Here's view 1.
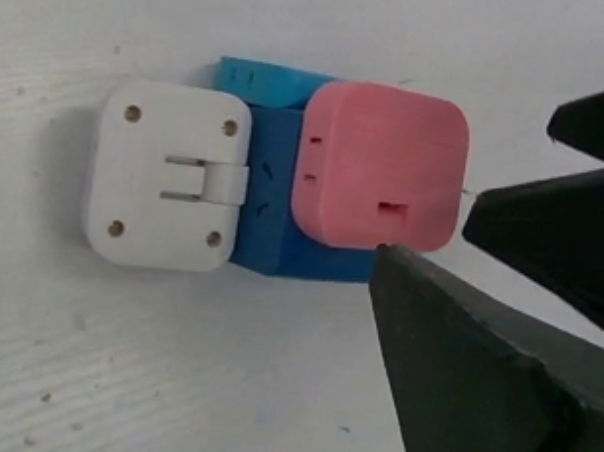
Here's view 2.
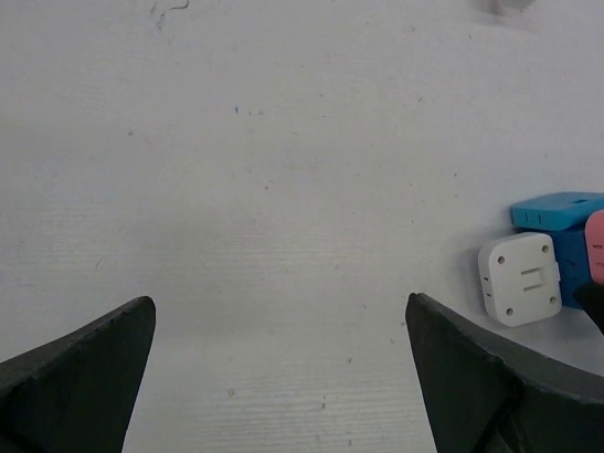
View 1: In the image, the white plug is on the left.
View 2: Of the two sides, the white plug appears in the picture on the right.
